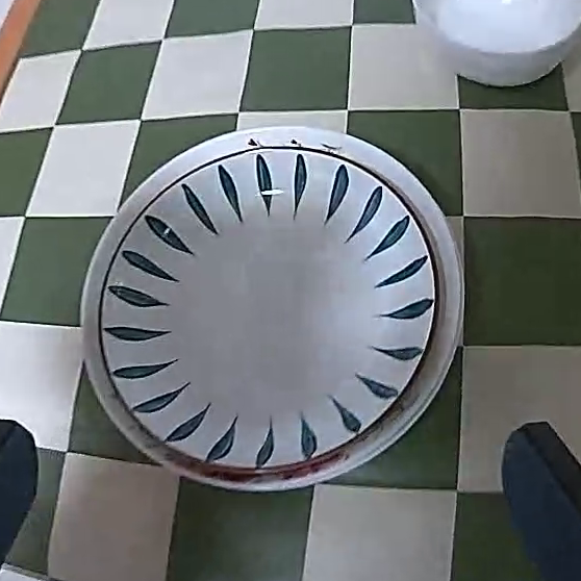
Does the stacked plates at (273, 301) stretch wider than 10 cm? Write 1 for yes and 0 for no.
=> 1
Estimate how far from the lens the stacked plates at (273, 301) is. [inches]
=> 13.7
